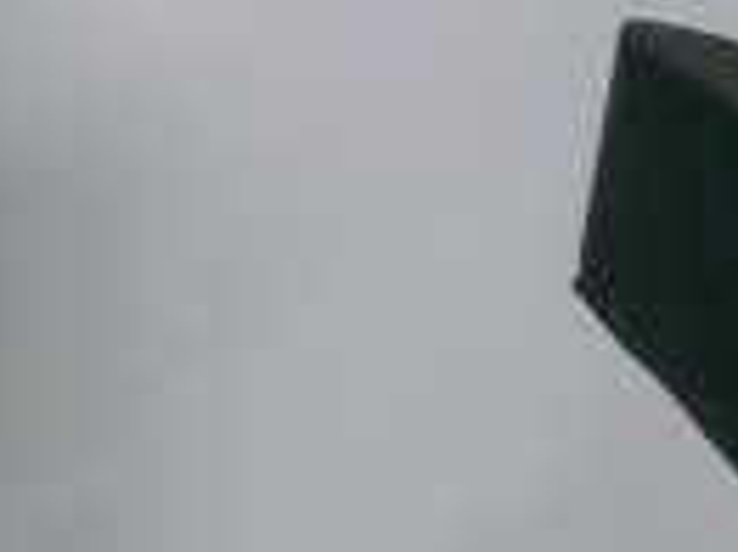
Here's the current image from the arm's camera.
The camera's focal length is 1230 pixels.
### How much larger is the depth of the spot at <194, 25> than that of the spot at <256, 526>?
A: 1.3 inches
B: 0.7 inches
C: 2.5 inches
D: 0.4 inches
A

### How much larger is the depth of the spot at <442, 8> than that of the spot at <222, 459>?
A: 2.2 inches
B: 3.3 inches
A

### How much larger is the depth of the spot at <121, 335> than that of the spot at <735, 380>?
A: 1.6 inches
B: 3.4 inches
B

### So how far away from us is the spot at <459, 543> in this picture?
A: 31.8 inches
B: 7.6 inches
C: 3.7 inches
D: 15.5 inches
B

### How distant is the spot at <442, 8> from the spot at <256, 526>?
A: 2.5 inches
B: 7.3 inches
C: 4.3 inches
C

